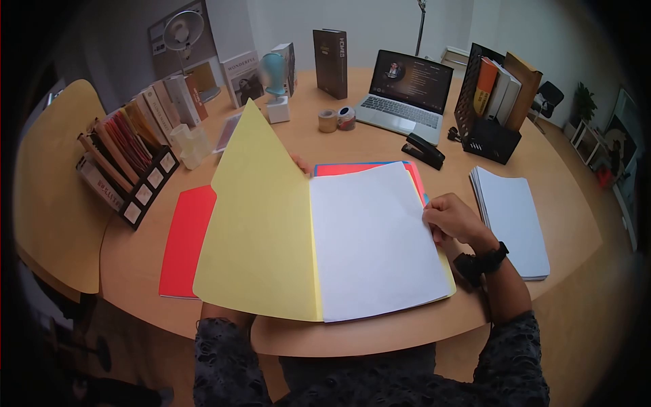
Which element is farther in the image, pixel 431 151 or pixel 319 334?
pixel 431 151

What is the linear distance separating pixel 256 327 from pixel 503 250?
43.2 centimetres

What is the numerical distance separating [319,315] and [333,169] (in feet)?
0.995

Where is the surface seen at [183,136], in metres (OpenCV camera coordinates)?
(-0.442, -0.208, 0.483)

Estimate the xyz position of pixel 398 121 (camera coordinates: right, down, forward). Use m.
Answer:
(0.500, -0.623, 1.402)

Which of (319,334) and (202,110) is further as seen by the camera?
(202,110)

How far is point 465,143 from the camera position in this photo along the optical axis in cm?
52.6

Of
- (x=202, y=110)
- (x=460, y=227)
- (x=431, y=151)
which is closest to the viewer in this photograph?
(x=460, y=227)

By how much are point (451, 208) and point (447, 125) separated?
0.484 m

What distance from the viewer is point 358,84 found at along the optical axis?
28.43 inches

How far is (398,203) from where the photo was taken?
0.394 metres

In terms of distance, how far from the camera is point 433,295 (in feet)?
0.945

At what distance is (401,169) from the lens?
1.426 feet

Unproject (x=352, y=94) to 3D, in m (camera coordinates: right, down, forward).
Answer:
(0.083, -0.441, 0.740)

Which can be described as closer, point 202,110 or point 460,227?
point 460,227

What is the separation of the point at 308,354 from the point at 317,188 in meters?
0.325

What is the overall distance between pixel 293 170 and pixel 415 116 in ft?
1.650

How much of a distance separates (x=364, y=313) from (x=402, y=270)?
9.3 centimetres

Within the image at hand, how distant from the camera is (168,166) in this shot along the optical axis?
1.706 ft

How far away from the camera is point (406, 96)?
68.3cm

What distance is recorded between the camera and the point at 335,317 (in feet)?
0.928

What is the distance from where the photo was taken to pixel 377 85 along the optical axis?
2.333ft

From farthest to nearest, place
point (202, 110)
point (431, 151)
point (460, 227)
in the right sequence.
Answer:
1. point (202, 110)
2. point (431, 151)
3. point (460, 227)
